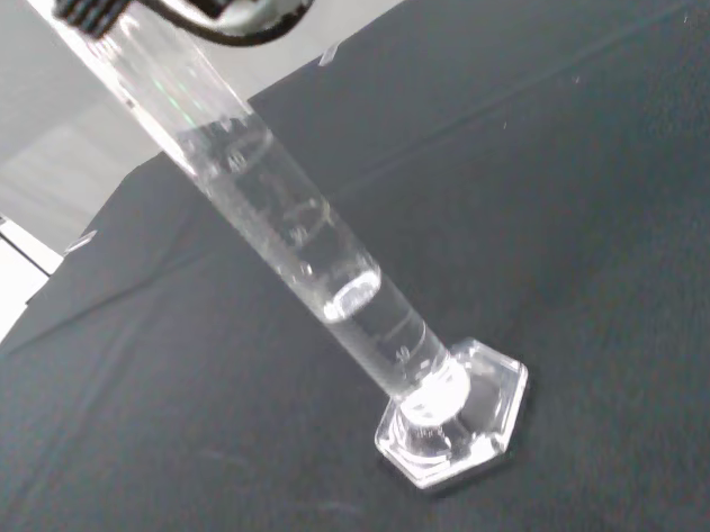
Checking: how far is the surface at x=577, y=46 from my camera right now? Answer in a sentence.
The surface at x=577, y=46 has a depth from the camera of 41.8 centimetres.
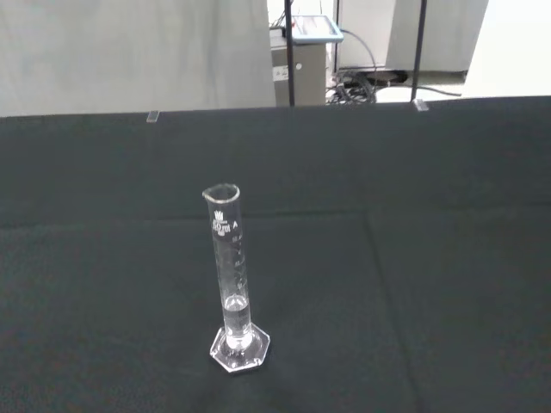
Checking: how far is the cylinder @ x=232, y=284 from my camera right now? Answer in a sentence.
The cylinder @ x=232, y=284 has a depth from the camera of 48.0 centimetres.
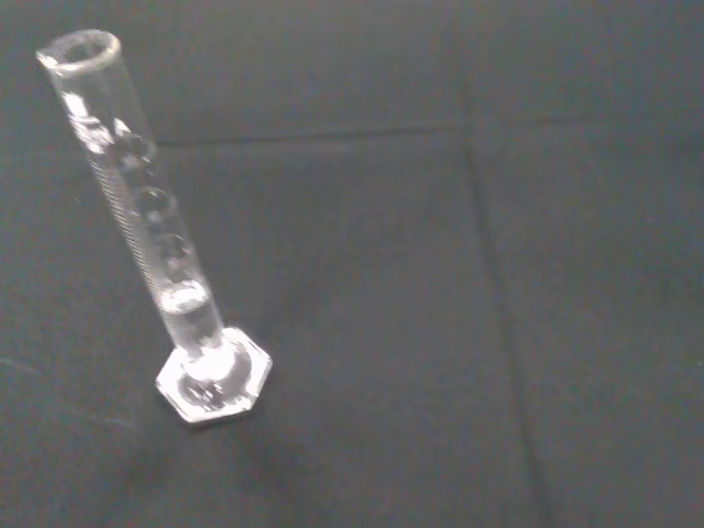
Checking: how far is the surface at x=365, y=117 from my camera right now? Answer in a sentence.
The surface at x=365, y=117 has a depth from the camera of 55.4 centimetres.
